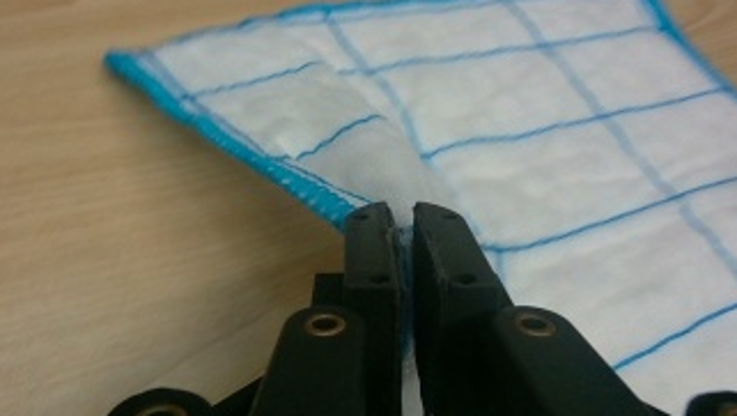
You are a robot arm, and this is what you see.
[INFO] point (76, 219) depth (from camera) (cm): 14.1
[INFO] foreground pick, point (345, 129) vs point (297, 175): point (297, 175)
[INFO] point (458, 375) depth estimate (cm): 7.9
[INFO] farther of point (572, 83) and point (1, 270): point (572, 83)
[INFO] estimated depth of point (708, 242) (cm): 19.3
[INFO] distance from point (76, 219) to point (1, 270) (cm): 2.3
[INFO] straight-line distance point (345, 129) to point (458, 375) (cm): 11.7
